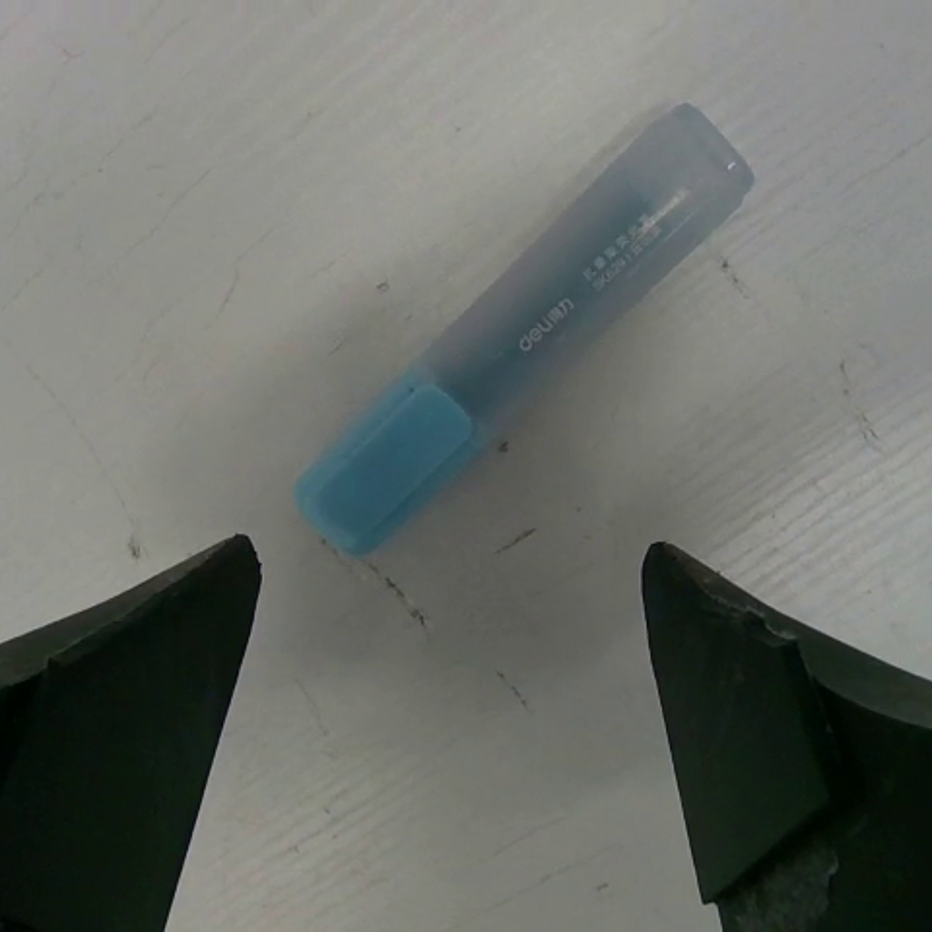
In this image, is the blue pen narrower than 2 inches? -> Yes.
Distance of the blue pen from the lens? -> About 6.1 inches.
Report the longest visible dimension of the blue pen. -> About 4.7 inches.
